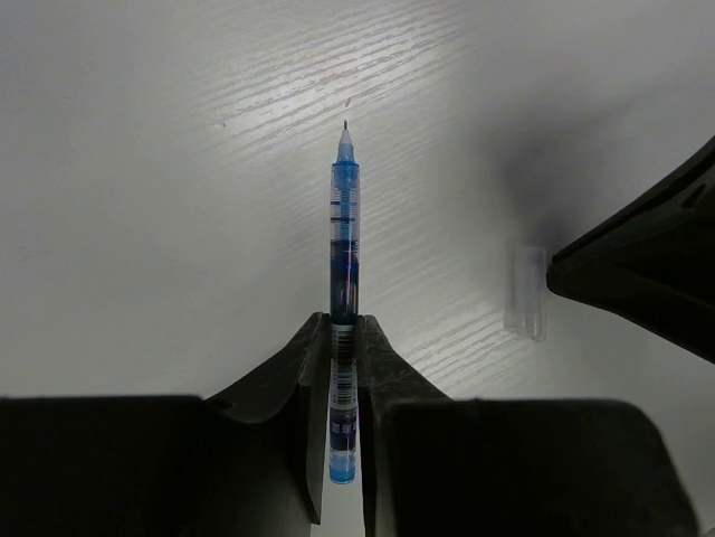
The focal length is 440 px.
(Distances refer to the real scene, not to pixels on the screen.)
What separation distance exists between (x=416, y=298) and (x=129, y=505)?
163 millimetres

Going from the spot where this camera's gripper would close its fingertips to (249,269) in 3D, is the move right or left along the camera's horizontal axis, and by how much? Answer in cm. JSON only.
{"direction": "left", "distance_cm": 3.8}

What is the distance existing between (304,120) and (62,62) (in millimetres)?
88

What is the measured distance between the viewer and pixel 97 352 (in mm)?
162

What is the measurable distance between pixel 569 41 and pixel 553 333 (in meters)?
0.13

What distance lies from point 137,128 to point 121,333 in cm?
7.7

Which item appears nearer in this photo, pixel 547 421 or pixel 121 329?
pixel 547 421

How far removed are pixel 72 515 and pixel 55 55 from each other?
0.596 feet

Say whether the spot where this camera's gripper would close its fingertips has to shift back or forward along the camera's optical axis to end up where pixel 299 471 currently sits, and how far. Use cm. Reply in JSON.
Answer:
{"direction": "back", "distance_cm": 8.2}

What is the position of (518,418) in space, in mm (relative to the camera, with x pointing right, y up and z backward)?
(12, -11, -33)

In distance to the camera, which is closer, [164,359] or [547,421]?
[547,421]

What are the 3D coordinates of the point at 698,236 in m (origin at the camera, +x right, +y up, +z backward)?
(0.105, 0.012, -0.134)

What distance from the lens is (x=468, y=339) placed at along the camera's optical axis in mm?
193

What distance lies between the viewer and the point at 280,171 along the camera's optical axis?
0.17 metres

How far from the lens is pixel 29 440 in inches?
1.27

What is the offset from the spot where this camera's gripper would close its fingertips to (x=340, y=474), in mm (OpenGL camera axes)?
(-1, -51, 2)

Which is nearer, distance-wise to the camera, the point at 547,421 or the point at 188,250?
the point at 547,421

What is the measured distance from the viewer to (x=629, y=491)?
1.16 inches

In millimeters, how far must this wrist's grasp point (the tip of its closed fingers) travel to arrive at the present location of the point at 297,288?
35

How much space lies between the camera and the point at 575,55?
0.652ft

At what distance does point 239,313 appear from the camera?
17.2 centimetres

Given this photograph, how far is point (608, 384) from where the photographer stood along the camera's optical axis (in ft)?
0.68

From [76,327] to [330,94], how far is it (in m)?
0.13

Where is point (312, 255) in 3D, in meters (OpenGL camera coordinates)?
(-0.020, 0.008, -0.177)

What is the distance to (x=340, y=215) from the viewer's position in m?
0.14
